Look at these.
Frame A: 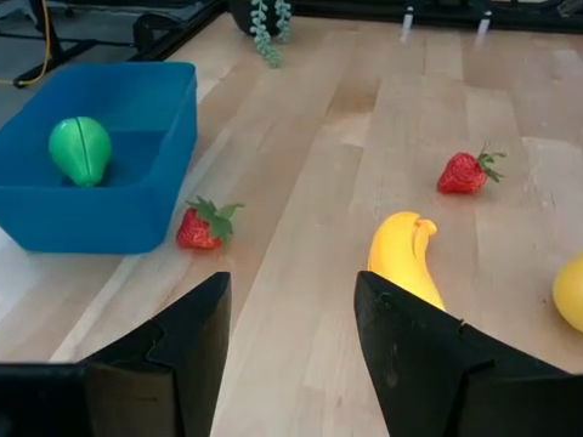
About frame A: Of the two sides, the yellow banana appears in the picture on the right.
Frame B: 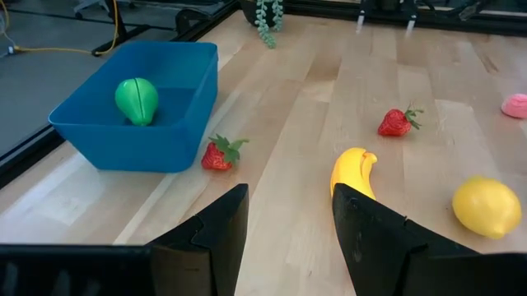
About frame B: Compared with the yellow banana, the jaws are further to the left in the image.
